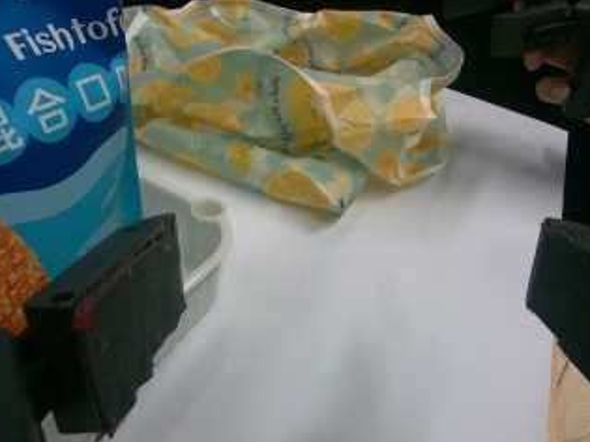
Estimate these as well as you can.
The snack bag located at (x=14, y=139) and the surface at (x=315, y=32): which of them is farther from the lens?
That would be the surface at (x=315, y=32).
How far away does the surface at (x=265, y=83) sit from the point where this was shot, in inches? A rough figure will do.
Around 10 inches.
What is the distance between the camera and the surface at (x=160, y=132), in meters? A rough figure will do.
Depth: 0.27 meters.
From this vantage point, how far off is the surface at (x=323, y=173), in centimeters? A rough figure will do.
That's 25 centimeters.
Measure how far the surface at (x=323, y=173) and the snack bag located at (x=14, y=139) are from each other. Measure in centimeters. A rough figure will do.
My estimate is 17 centimeters.
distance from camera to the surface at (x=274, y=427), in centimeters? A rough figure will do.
Its depth is about 16 centimeters.
